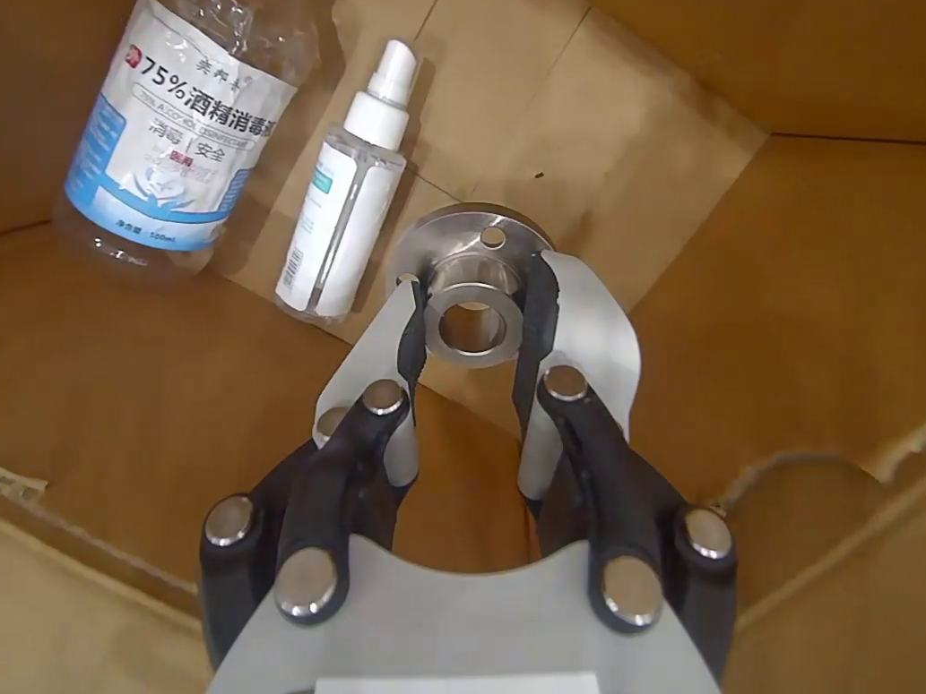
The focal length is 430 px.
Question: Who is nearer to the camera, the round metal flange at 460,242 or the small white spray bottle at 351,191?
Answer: the round metal flange

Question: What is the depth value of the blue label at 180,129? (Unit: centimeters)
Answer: around 16.2 cm

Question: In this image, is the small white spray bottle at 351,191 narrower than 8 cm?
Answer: yes

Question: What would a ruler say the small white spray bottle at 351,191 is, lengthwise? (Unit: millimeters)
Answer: around 137 mm

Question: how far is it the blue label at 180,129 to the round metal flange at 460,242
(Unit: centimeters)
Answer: around 12.2 cm

